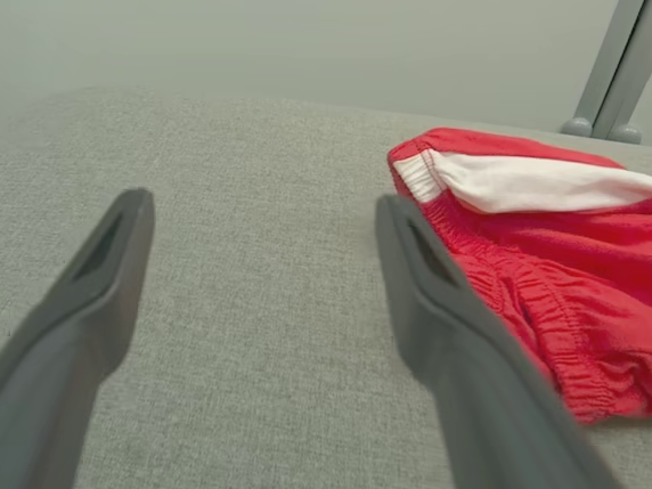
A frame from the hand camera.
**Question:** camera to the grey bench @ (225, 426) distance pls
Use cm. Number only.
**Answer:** 22.0

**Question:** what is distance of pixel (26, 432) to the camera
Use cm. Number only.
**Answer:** 6.2

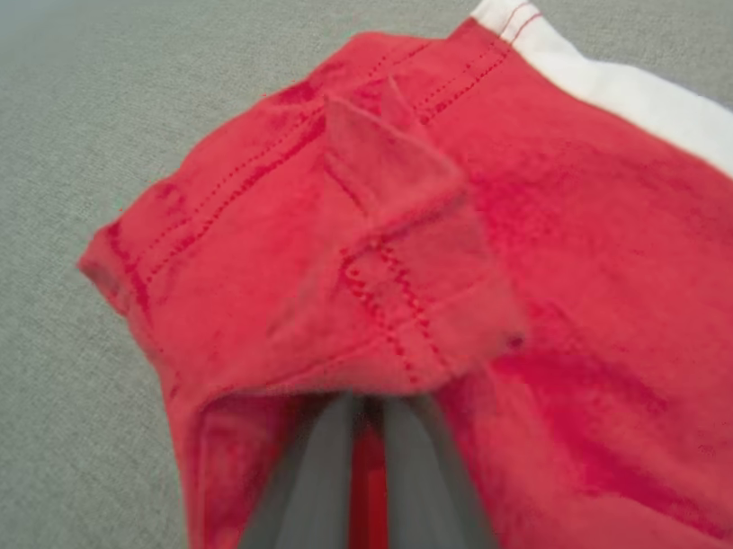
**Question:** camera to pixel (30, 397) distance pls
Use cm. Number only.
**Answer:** 15.5

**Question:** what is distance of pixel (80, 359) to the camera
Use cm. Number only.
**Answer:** 15.7

